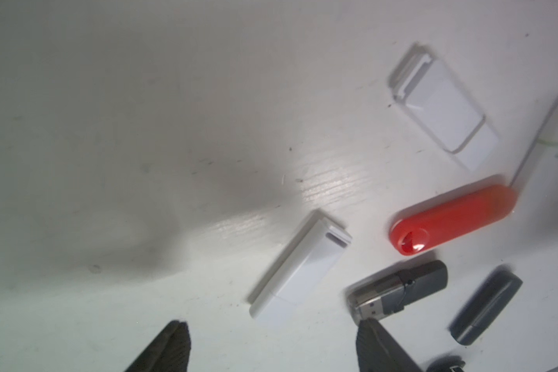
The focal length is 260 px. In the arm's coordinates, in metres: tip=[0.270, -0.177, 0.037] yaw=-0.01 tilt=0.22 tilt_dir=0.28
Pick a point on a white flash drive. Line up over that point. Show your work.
White flash drive: pixel (312, 258)
Going straight down, the gripper lands at: (263, 272)
Gap right in the image ≈ 0.020 m
Gap up in the image ≈ 0.009 m
Image right, in the arm's axes = (cos(yaw), sin(yaw)) = (cos(-0.01), sin(-0.01)) = (1.000, -0.010)
Image up, in the arm's axes = (-sin(yaw), cos(yaw)) = (0.010, 1.000)
Move = gap right · image right + gap up · image up = 0.020 · (1.000, -0.010) + 0.009 · (0.010, 1.000) = (0.020, 0.009) m
Target = tip + move = (0.270, -0.177) + (0.020, 0.009) = (0.290, -0.168) m
Length of the move = √(0.020² + 0.009²) = 0.022 m
Lined up already (within 0.02 m)? 0.022 ≥ 0.02, so no
